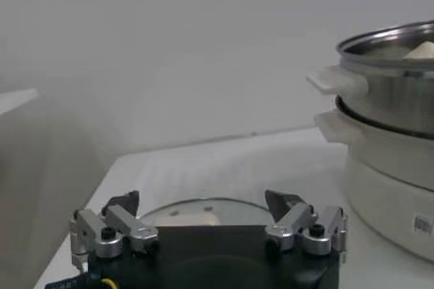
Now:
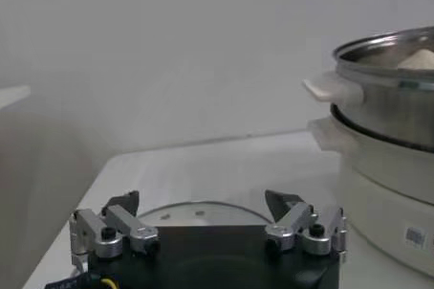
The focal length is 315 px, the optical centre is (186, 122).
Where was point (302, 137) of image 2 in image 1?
[306, 134]
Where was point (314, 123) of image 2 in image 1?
[320, 117]
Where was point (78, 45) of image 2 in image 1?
[84, 47]
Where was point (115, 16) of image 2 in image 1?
[119, 18]
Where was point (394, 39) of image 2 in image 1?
[398, 33]
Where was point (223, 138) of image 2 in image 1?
[228, 136]
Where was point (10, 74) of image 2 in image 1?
[18, 77]
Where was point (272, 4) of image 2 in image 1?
[275, 2]
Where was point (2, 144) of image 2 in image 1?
[10, 147]
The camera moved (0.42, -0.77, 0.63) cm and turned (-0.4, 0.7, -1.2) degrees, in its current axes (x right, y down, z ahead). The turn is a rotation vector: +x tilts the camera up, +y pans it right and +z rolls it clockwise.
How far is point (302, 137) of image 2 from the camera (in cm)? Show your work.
Same point in image 1: (306, 134)
Lens distortion: small
Without the rotation = (306, 134) rotated by (0.4, -0.7, 1.2) degrees = (301, 134)
Shift in y = 134 - 137 = -3 px, too small to triangulate
Depth ≈ 68.8 cm
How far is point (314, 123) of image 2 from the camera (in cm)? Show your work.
Same point in image 1: (320, 117)
Lens distortion: small
Without the rotation = (320, 117) rotated by (0.4, -0.7, 1.2) degrees = (316, 118)
Shift in y = 118 - 123 = -5 px, too small to triangulate
Depth ≈ 41.2 cm
